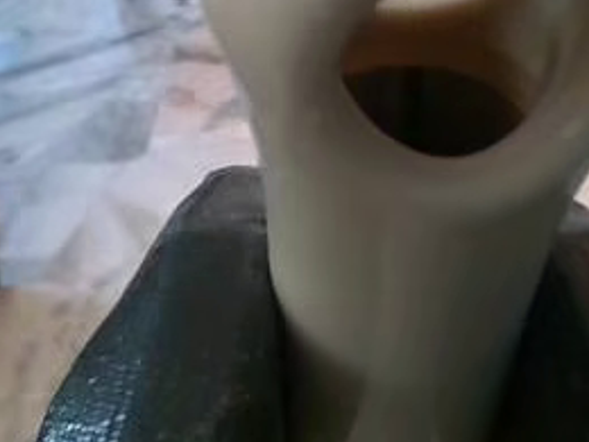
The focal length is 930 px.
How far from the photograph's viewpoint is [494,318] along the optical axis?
69 millimetres

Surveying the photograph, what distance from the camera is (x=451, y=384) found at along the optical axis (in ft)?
0.237

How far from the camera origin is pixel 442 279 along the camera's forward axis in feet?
0.209

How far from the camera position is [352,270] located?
2.54 inches

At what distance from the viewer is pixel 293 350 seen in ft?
0.243

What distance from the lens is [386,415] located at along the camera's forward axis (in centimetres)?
7.4

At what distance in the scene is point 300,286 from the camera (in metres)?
0.069

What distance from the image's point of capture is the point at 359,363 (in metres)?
0.070
